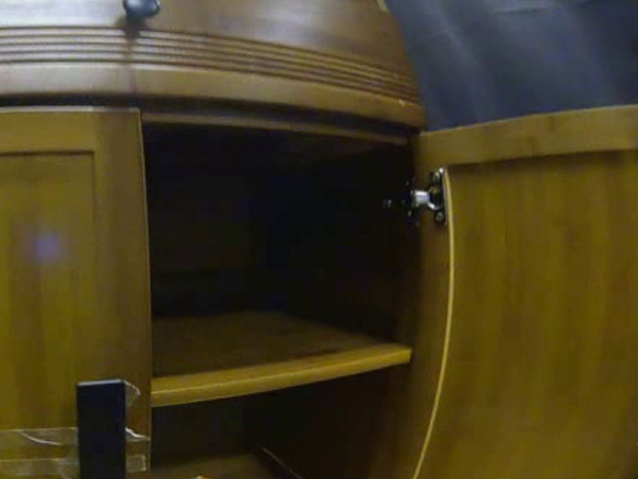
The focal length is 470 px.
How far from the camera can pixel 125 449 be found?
22.8cm

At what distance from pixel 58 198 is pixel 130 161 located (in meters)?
0.05

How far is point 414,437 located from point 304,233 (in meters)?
0.30

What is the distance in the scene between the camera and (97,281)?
246 millimetres

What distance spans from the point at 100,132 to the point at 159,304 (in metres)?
0.41

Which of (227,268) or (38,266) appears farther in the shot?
(227,268)

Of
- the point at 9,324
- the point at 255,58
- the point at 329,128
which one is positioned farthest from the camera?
the point at 329,128

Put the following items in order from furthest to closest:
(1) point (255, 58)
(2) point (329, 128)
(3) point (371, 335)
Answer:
1. (3) point (371, 335)
2. (2) point (329, 128)
3. (1) point (255, 58)

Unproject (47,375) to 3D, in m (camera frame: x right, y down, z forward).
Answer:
(-0.154, 0.092, 0.225)

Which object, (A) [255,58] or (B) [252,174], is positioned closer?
(A) [255,58]

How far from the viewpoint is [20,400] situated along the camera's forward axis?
0.704 feet

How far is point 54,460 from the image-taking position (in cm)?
22.5

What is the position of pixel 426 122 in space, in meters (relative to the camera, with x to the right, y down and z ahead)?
(0.113, -0.121, 0.427)

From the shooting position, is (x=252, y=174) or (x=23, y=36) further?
(x=252, y=174)

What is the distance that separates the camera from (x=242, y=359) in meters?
0.37

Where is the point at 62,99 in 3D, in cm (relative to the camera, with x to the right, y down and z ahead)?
(-14.4, -10.2, 23.9)

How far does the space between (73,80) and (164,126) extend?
3.00 inches

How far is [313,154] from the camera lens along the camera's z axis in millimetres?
482

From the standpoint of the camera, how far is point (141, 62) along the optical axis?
271mm

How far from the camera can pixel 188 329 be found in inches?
19.04

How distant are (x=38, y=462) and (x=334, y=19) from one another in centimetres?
45.6

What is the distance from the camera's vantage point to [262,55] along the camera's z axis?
0.33m

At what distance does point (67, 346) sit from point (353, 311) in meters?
0.33
